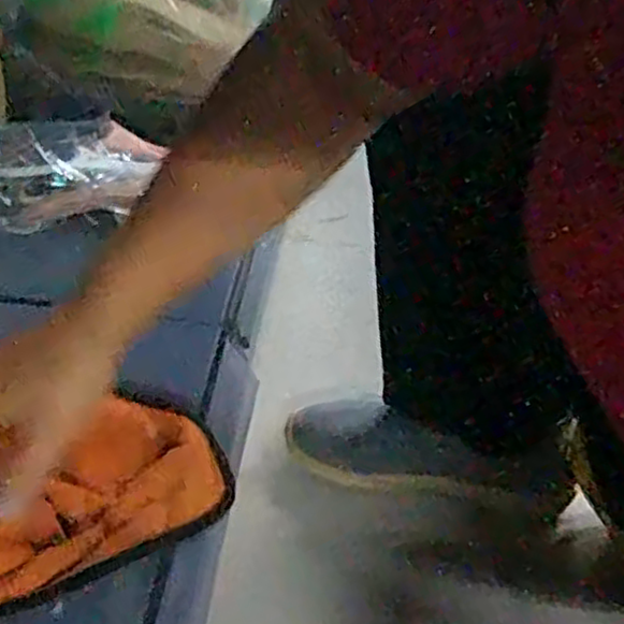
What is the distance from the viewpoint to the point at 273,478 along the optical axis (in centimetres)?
68.1

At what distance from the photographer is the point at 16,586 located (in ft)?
1.24

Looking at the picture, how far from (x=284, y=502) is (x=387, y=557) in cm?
9.8

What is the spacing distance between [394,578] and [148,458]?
26.5 cm

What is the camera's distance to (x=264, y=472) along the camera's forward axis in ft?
2.24

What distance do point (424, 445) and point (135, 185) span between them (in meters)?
0.33

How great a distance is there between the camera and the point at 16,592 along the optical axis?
0.38 m

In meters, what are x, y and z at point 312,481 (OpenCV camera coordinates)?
(-0.003, 0.151, 0.681)

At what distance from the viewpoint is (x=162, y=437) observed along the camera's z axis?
1.568 feet

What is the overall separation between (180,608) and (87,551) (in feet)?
0.21

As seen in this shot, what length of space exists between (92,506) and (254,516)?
0.25m

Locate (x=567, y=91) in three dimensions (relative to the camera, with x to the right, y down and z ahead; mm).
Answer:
(172, -151, 564)

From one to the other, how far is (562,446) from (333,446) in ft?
0.60

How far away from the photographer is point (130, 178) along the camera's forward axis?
2.149 feet

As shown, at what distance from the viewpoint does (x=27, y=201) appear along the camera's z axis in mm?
585

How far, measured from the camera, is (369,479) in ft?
2.22

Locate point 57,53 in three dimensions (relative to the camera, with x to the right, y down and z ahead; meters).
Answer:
(-0.235, -0.237, 0.682)

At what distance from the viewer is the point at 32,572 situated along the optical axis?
384 mm
